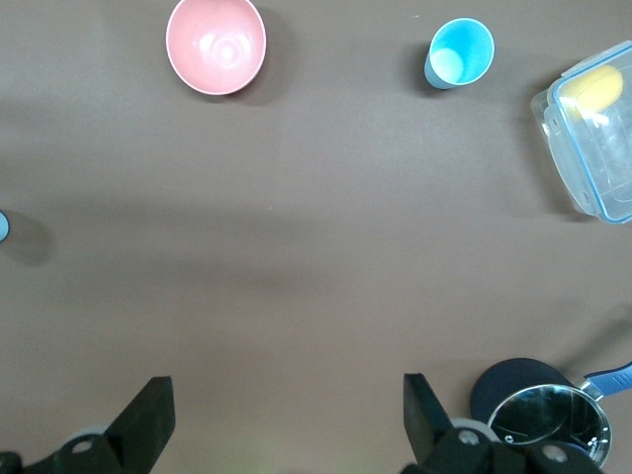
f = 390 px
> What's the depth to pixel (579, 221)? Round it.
about 57 centimeters
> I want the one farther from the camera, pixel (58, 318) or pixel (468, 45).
pixel (58, 318)
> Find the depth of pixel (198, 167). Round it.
about 59 centimeters
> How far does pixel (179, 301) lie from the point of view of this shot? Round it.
about 64 centimeters
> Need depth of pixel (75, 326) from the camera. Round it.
about 66 centimeters
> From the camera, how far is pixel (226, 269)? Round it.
about 62 centimeters
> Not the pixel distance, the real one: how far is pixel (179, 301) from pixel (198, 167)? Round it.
about 22 centimeters
